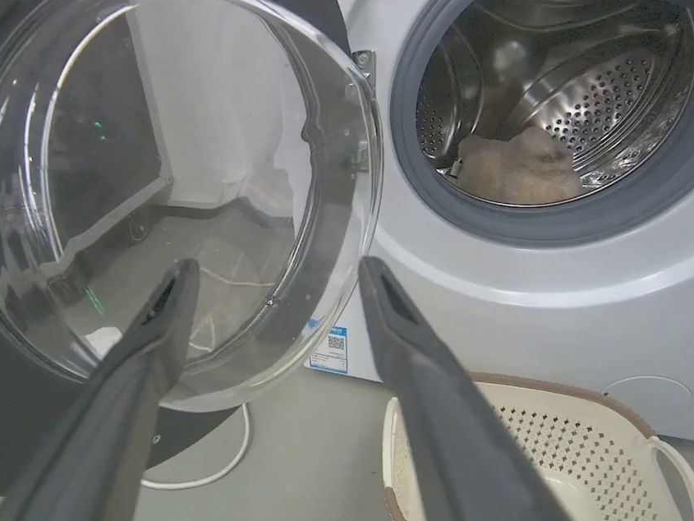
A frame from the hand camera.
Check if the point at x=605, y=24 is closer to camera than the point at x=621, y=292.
No.
